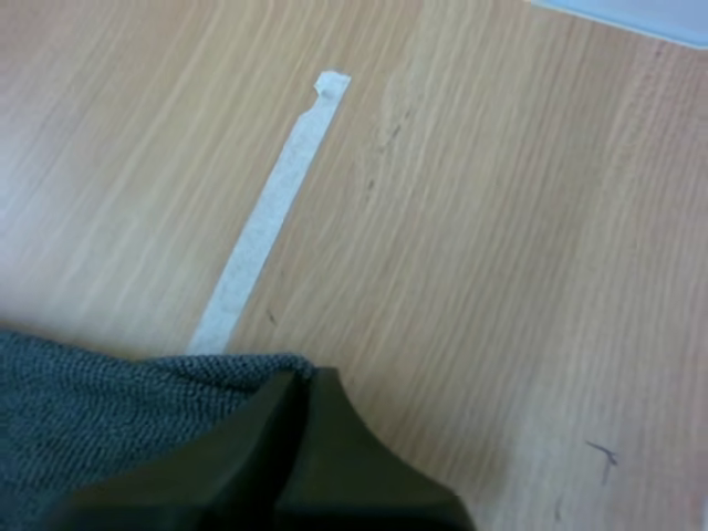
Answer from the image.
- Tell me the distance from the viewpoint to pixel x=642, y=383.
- ~5.3 in
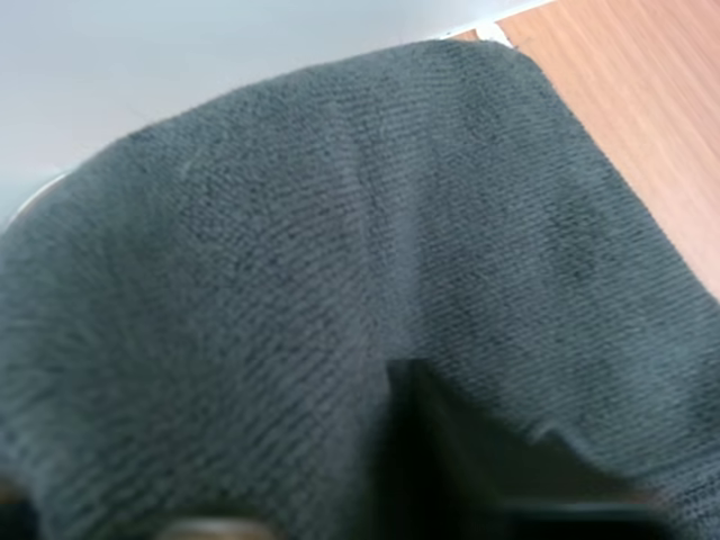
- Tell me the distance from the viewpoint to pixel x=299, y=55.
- ~6.2 in
